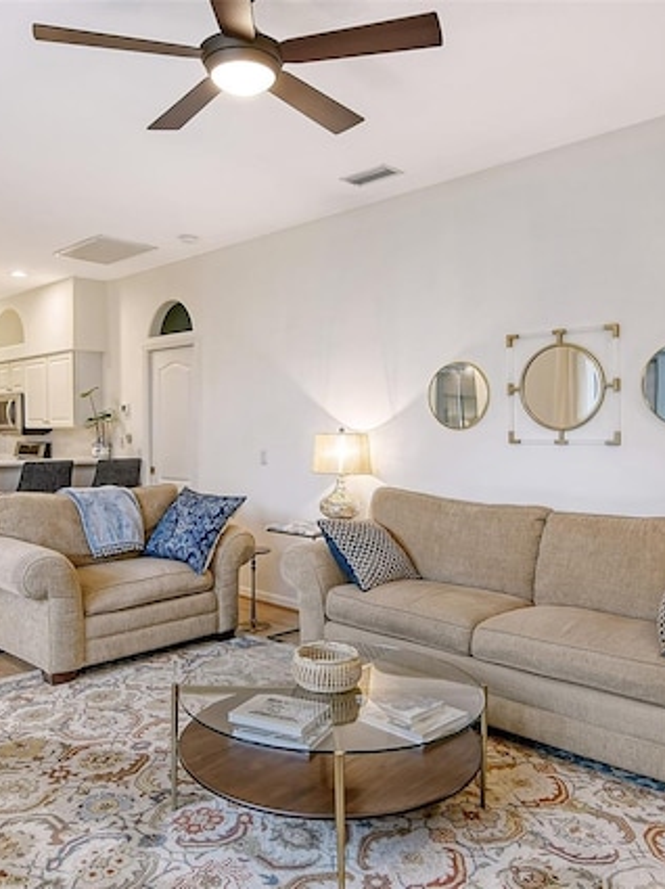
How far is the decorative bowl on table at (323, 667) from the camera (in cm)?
239.3
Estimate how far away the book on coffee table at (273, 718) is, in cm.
219.1
